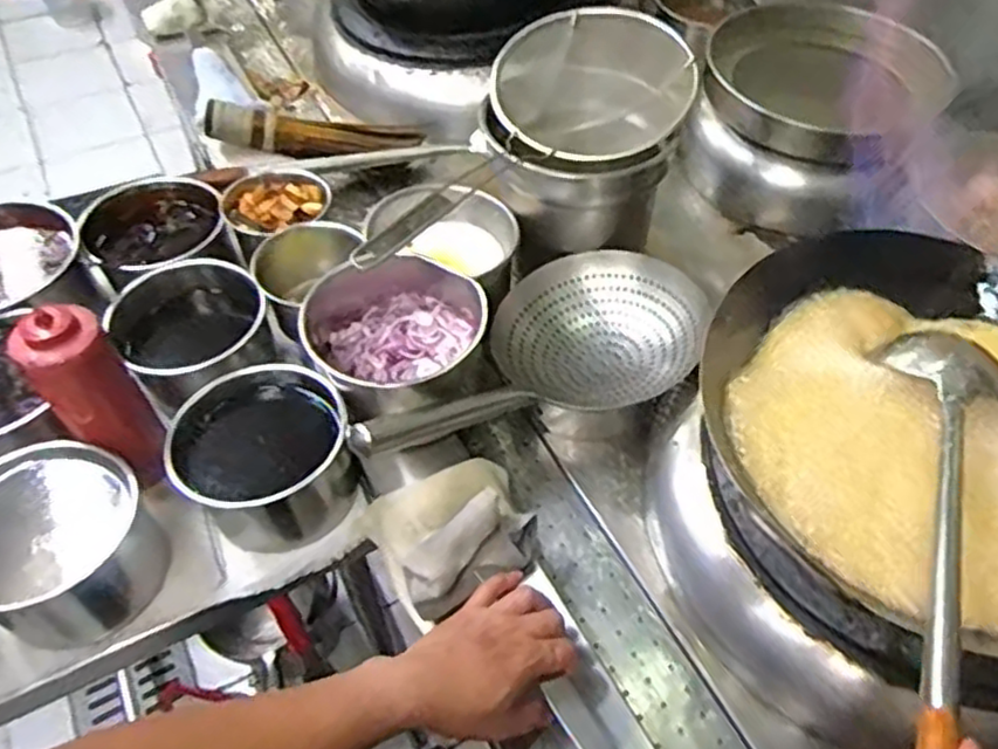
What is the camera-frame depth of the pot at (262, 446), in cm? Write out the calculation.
Opposite edges: (164, 460), (356, 460)
Actual size parallel to the image plane ≈ 19.0 cm
Size in pixels = 356 - 164 = 192 px
Focal length ≈ 790 px
Distance from the camera = focal length · actual size / size in pixels = 790 · 19.0 / 192 = 78.2 cm
